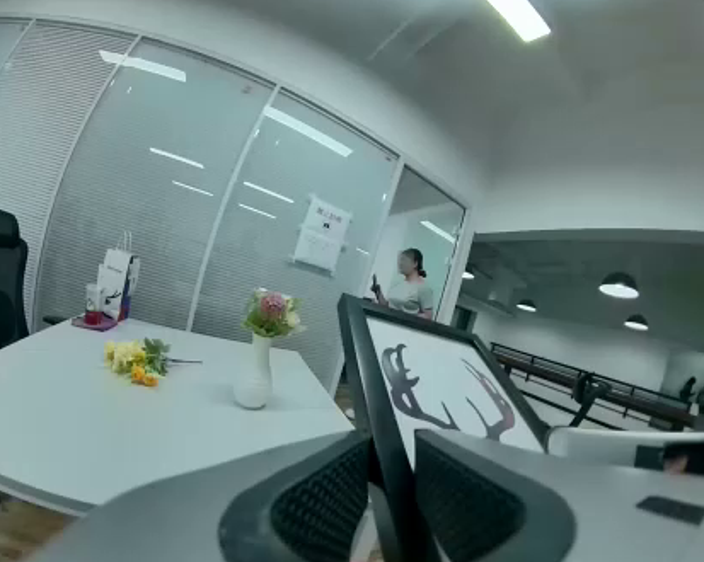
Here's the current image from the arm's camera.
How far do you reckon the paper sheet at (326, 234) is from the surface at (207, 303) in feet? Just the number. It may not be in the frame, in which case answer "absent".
3.1

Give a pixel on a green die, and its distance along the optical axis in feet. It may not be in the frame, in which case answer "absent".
absent

